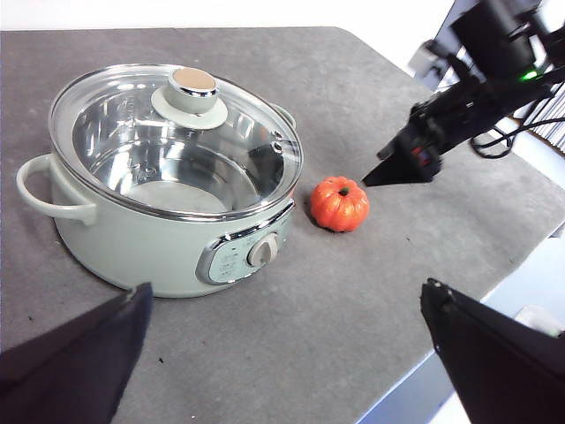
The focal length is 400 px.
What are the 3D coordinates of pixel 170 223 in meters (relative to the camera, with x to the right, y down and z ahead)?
(-0.097, 0.009, 0.331)

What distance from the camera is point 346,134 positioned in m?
0.767

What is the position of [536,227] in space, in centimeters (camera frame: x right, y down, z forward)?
(45.0, 2.7, 73.3)

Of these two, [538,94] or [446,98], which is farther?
[446,98]

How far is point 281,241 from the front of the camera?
0.426 metres

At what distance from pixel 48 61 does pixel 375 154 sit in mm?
575

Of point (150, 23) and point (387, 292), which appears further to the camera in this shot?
point (150, 23)

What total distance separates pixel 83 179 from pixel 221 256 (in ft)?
0.428

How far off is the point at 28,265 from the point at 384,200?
1.629 feet

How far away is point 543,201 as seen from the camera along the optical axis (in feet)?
2.647

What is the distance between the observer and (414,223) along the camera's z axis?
0.640 m

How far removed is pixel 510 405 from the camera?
0.297ft

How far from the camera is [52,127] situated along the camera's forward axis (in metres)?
0.353

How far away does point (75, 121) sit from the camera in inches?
15.07

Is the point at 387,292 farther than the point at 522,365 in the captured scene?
Yes

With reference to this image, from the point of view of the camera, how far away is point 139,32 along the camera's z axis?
2.645 ft

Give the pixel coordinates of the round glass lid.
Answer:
(177, 132)

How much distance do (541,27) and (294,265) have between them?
14.42 inches
